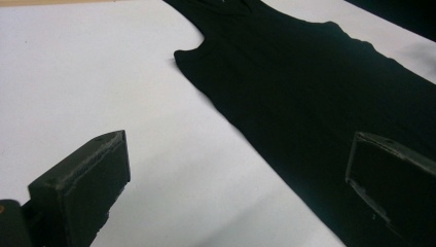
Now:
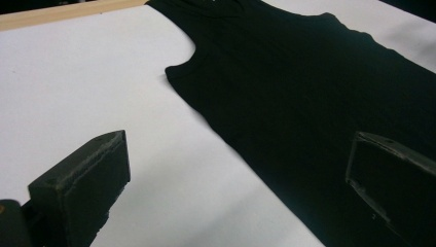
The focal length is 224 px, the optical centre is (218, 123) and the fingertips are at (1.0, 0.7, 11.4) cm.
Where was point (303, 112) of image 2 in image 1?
[306, 103]
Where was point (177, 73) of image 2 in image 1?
[186, 57]
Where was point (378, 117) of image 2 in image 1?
[379, 115]
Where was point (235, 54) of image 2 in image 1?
[242, 47]
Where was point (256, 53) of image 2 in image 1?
[262, 48]
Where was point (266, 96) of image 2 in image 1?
[271, 86]
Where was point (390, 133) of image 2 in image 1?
[390, 132]
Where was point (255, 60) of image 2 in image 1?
[261, 54]
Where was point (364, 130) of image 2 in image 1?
[364, 129]
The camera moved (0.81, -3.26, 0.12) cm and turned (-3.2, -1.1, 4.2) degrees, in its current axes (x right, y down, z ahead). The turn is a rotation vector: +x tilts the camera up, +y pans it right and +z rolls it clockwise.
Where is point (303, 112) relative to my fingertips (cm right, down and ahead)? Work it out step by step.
In image 1: (306, 103)
Lens distortion: small
With the camera's turn undone = (306, 103) rotated by (3.2, 1.1, -4.2) degrees = (309, 83)
Parallax in y = 83 - 112 = -29 px
Pixels from centre = 83 - 123 = -40 px
Depth = (focal length * move down - pixels from centre * move ahead) / parallax = (224 * (-3.26) - (-40) * 0.12) / (-29) = (-730.24 - (-4.8)) / (-29) = -725.44 / (-29) = 25.0 cm
Right of the camera = (x - centre x) * depth / focal length = (303 - 218) * 25.0 / 224 = 9.5 cm
Down from the camera = (y - centre y) * depth / focal length = (112 - 123) * 25.0 / 224 = -1.2 cm
From the fingertips = (right, down, depth) - fingertips = (9.5, -1.2, 25.0) - (1.0, 0.7, 11.4) = (8.5, -1.9, 13.6) cm
Between the fingers? no
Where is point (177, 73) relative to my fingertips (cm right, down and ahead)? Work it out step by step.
In image 1: (186, 57)
Lens distortion: small
With the camera's turn undone = (186, 57) rotated by (3.2, 1.1, -4.2) degrees = (185, 46)
Parallax in y = 46 - 73 = -27 px
Pixels from centre = 46 - 123 = -77 px
Depth = (focal length * move down - pixels from centre * move ahead) / parallax = (224 * (-3.26) - (-77) * 0.12) / (-27) = (-730.24 - (-9.24)) / (-27) = -721 / (-27) = 26.7 cm
Right of the camera = (x - centre x) * depth / focal length = (177 - 218) * 26.7 / 224 = -4.9 cm
Down from the camera = (y - centre y) * depth / focal length = (73 - 123) * 26.7 / 224 = -6.0 cm
From the fingertips = (right, down, depth) - fingertips = (-4.9, -6.0, 26.7) - (1.0, 0.7, 11.4) = (-5.9, -6.7, 15.3) cm
Between the fingers? no
